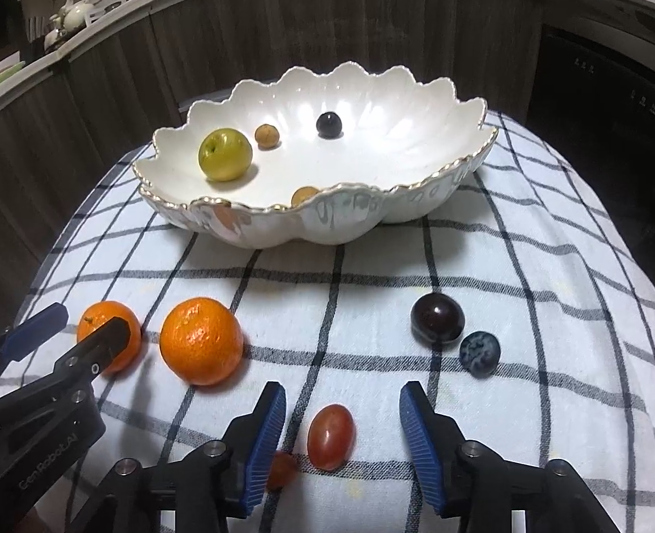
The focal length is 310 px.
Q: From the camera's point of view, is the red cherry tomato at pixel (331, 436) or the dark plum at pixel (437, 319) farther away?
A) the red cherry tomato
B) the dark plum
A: B
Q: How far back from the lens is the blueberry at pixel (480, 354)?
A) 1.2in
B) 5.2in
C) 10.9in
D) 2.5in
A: B
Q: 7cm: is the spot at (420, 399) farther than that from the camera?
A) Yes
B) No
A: A
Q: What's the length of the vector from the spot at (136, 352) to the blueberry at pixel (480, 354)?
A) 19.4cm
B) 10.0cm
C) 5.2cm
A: A
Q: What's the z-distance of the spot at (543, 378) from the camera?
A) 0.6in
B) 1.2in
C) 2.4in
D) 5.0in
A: D
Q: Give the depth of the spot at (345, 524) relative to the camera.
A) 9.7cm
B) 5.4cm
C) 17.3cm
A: A
